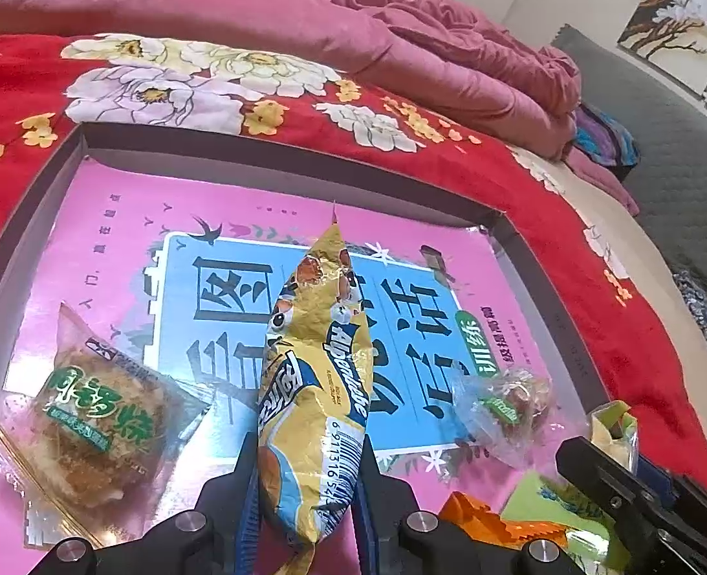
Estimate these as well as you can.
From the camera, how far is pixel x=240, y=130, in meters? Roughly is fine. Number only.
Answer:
0.27
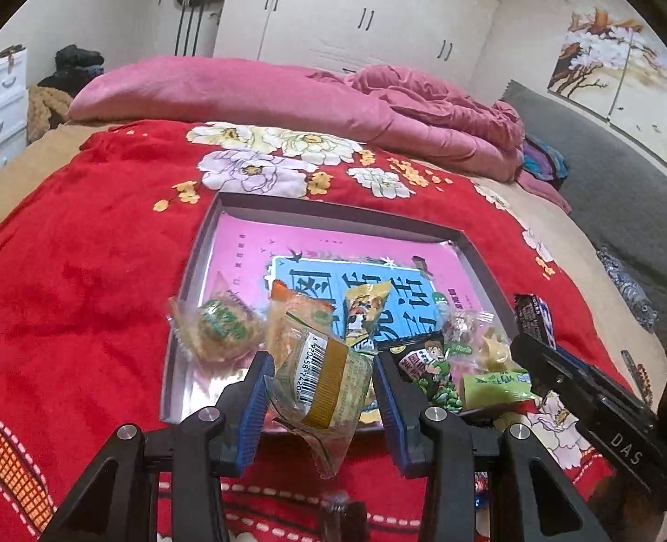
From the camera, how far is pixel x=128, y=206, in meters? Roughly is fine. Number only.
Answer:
0.25
